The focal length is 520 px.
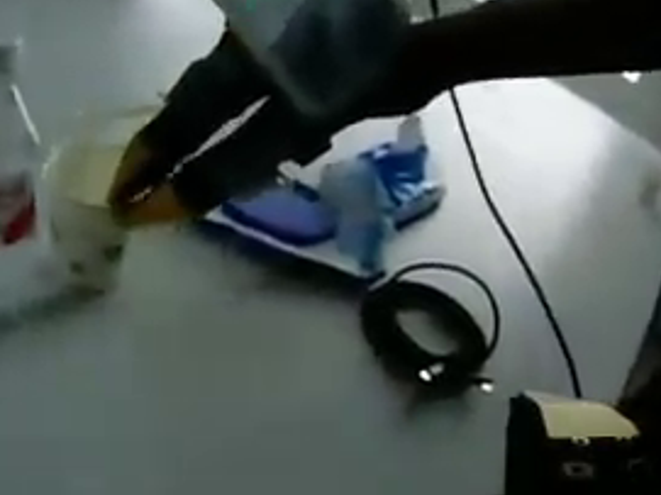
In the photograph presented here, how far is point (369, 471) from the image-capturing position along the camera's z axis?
28.9cm

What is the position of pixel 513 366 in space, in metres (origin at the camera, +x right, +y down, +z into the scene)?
(0.147, 0.098, 0.389)

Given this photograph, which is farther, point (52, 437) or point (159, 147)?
point (159, 147)

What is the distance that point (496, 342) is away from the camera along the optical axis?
0.398 m

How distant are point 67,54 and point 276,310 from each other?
0.480 meters

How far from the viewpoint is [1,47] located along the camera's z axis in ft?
0.620

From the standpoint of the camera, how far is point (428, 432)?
1.059ft

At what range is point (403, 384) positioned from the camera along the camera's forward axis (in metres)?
0.349

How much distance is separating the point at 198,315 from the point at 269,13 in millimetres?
212

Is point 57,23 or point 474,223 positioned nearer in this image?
point 474,223

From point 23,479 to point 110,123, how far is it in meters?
0.373

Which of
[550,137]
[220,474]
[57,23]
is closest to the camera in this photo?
[220,474]

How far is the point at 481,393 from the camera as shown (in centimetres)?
36.0

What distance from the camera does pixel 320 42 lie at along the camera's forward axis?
0.206 m

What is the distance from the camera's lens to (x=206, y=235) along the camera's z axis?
0.405 meters

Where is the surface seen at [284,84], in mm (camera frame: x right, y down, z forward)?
(-20, -72, 219)

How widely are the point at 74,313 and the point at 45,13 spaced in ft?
2.083

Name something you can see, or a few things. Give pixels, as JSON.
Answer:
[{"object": "coiled black cable", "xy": [435, 330]}]
